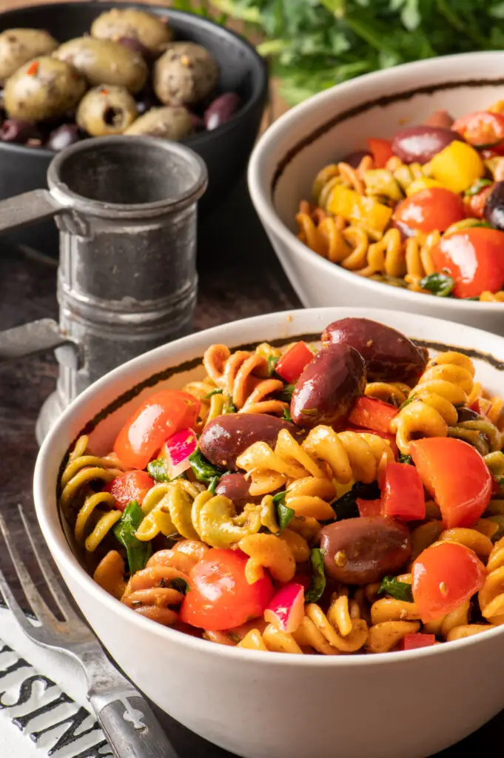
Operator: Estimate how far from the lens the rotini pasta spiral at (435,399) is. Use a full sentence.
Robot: From the viewpoint of this photo, the rotini pasta spiral at (435,399) is 38.0 cm away.
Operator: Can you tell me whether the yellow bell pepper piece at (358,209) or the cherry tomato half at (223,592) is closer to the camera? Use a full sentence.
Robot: Depth-wise, of the yellow bell pepper piece at (358,209) and the cherry tomato half at (223,592), the nearer is the cherry tomato half.
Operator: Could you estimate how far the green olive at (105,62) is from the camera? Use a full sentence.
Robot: The green olive at (105,62) appears at a camera distance of 53.1 cm.
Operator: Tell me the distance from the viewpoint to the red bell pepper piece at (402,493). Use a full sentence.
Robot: The camera is separated from the red bell pepper piece at (402,493) by 36.2 cm.
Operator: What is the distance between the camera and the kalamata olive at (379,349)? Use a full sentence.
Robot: From the viewpoint of this photo, the kalamata olive at (379,349) is 39.4 cm away.
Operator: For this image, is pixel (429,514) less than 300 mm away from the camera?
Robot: no
